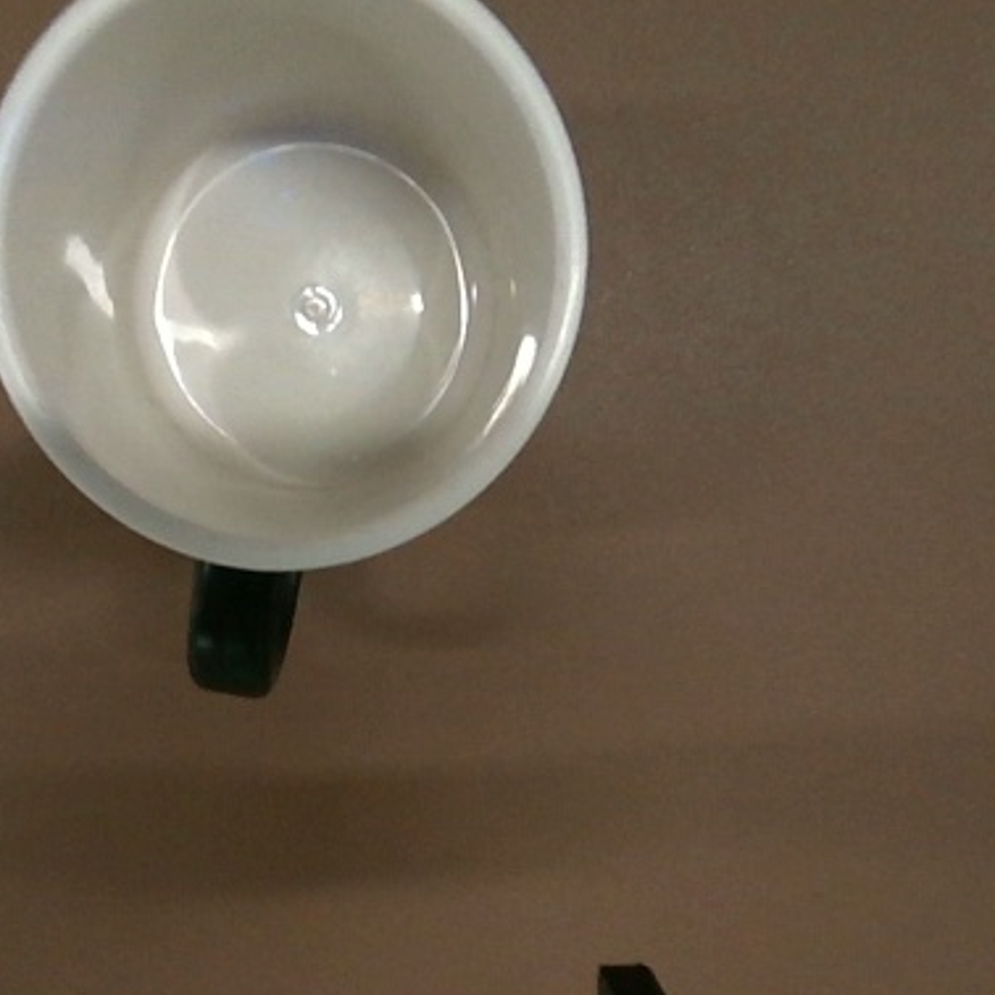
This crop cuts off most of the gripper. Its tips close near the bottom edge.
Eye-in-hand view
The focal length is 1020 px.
Q1. How far ahead along the tool axis is the cup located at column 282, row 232 from the TCP? Give it in cm.
A1. 8.5 cm

Q2. Determine the vertical component, in the gripper camera image, of the cup's offset from the gripper's pointing line. Give it in cm.
A2. 13.8 cm up

